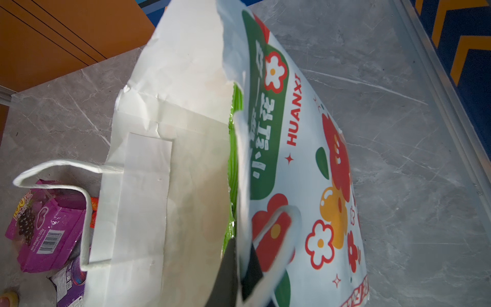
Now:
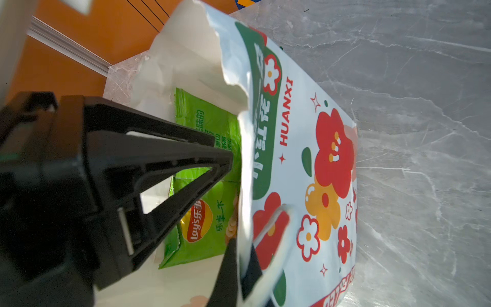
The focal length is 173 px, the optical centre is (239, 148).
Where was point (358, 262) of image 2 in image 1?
hidden
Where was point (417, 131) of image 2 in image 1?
hidden
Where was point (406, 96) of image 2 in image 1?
hidden
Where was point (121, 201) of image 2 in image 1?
moved
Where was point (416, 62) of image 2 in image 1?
hidden
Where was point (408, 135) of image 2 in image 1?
hidden
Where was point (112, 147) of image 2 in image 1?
moved
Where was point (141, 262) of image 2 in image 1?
moved
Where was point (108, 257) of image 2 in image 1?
moved
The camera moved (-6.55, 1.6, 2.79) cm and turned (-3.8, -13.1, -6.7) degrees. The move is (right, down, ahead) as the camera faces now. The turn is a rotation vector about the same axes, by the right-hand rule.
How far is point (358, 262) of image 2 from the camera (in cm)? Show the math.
Match in image 1: hidden, so can't triangulate
Estimated depth ~ 25.6 cm
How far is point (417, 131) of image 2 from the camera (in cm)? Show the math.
Match in image 1: hidden, so can't triangulate
Estimated depth ~ 25.8 cm
